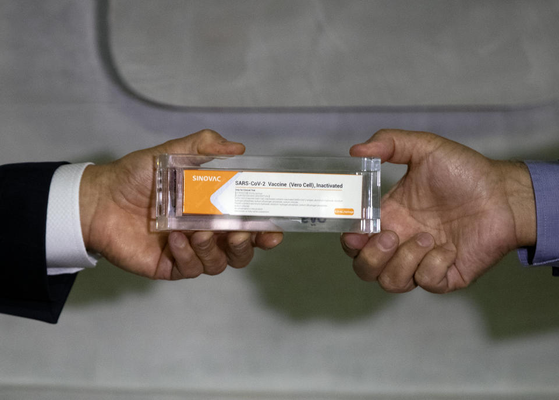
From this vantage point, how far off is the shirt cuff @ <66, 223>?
The shirt cuff @ <66, 223> sits about 61.9 centimeters away.

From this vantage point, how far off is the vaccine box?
The vaccine box sits about 55.8 centimeters away.

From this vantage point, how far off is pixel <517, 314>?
Pixel <517, 314> sits about 82.3 centimeters away.

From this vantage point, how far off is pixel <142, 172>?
Pixel <142, 172> sits about 60.2 centimeters away.

